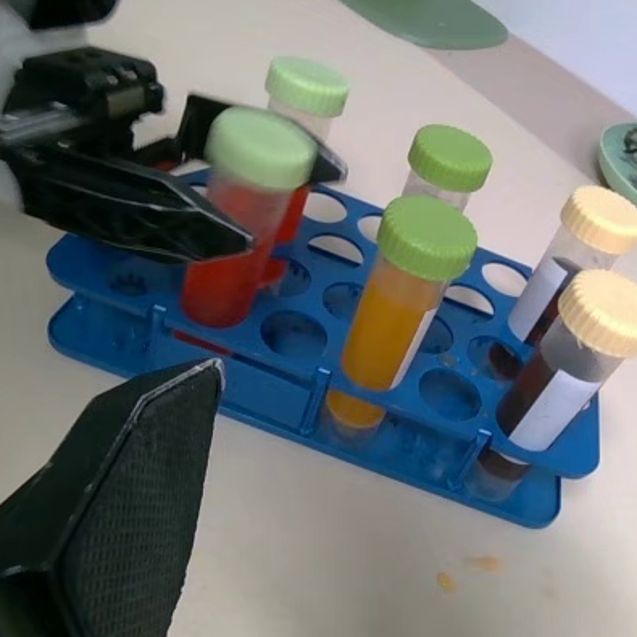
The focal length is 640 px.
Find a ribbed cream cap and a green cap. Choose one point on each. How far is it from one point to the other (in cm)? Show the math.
Ribbed cream cap: at (613, 316), depth ≈ 21.5 cm
Green cap: at (428, 236), depth ≈ 21.5 cm
Gap in the image plane ≈ 6.8 cm
Depth gap = 21.5 - 21.5 = 0.0 cm
Total distance = √(gap in the image plane² + depth gap²) = √(6.8² + 0.0²) = 6.8 cm
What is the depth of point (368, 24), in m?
0.650
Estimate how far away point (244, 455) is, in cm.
26.7
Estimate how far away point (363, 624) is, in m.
0.231
